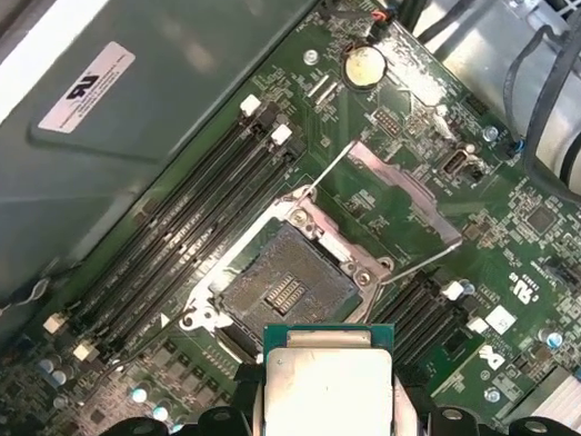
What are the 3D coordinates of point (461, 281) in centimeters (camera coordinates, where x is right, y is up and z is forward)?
(9.1, -3.4, 23.0)

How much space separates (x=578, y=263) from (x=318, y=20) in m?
0.189

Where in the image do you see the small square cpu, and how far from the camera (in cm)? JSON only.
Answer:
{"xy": [327, 416], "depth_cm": 14.3}

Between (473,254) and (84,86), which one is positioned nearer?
(84,86)

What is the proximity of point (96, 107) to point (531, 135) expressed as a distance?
6.87 inches

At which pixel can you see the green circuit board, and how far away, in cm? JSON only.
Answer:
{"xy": [571, 264], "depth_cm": 23.1}

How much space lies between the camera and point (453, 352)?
214 millimetres

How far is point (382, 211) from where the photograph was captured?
232 mm

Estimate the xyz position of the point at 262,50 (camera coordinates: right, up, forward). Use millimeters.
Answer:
(-14, 84, 221)

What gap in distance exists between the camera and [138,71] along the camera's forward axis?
5.40 inches

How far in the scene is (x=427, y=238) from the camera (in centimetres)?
23.2

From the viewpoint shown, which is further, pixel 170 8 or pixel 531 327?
pixel 531 327

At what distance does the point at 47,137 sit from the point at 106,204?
9.1cm

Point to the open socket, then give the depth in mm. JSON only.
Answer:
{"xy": [282, 284], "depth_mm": 234}

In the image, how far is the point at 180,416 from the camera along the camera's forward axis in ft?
0.799

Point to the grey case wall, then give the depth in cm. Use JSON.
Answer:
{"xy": [160, 114], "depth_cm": 17.8}

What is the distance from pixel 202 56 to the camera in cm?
16.8

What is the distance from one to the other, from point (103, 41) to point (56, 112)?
24 mm

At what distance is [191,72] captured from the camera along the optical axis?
171 millimetres

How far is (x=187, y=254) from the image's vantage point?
0.775 ft

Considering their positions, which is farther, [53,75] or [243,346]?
[243,346]
